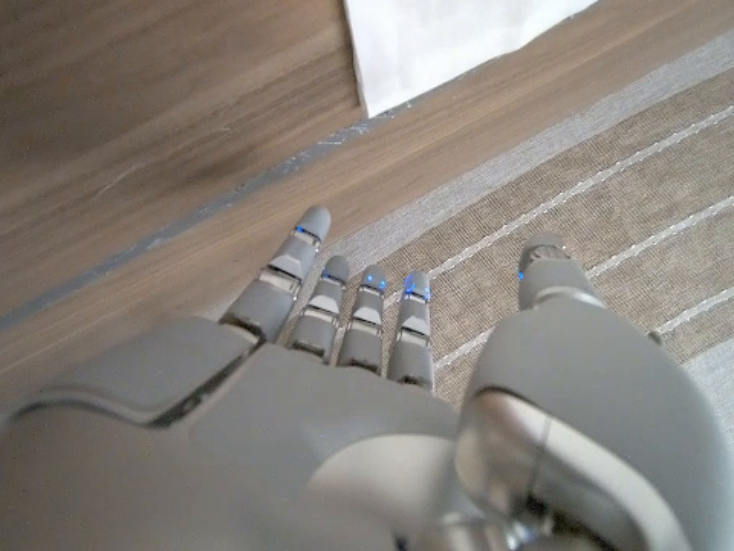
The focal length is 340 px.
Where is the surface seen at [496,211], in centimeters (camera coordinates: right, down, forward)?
(18.7, -8.4, 47.1)

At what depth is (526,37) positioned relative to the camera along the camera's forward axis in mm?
203

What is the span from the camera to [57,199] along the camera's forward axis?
0.17 m

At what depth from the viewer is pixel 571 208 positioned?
457 mm

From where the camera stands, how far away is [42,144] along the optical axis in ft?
0.46

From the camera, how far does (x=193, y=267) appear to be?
322 millimetres

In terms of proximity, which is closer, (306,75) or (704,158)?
(306,75)

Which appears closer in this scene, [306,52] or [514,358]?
[514,358]

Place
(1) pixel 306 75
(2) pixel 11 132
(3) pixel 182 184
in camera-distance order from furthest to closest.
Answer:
(3) pixel 182 184, (1) pixel 306 75, (2) pixel 11 132

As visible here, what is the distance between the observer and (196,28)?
4.86 inches

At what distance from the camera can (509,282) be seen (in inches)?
18.23

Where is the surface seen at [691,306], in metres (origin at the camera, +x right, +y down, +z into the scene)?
(0.456, 0.040, 0.427)

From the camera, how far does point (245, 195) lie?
24.4 cm

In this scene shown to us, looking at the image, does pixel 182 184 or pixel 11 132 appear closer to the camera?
pixel 11 132

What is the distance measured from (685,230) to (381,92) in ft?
1.65

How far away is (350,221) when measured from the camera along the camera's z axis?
42.7 cm

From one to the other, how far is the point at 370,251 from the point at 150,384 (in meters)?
0.43

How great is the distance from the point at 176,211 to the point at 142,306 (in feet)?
0.59

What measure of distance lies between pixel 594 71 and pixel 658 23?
59 millimetres

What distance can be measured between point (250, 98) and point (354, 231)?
32.3cm

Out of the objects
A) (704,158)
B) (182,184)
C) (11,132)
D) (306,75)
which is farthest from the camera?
(704,158)

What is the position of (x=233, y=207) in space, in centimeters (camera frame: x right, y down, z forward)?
(-9.2, -4.4, 25.3)

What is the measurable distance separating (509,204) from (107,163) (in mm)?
444
